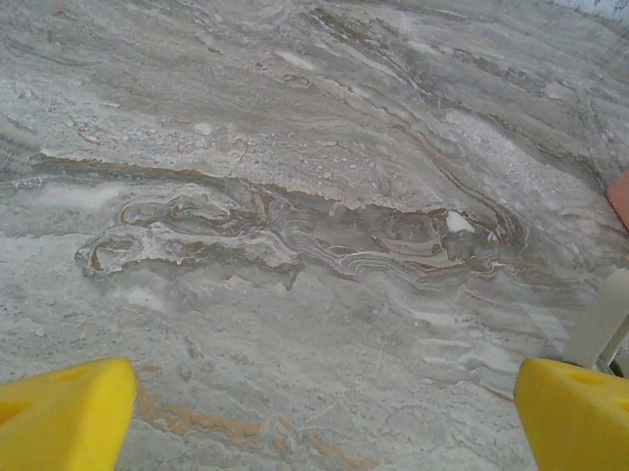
In this image, the depth of the spot at pixel <539, 422> is roughly 8.4 centimeters.
The depth of the spot at pixel <92, 100> is 22.4 centimeters.
In camera coordinates, the spot at pixel <427, 353> has a depth of 20.4 centimeters.
